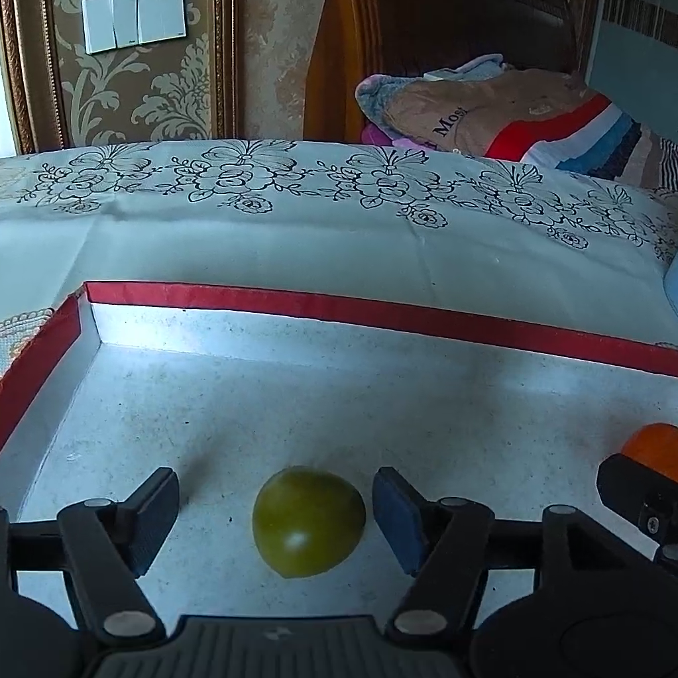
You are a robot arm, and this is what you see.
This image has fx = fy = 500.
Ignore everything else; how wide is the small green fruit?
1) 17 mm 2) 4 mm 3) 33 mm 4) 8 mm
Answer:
3
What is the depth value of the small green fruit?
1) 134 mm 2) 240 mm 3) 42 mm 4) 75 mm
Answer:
1
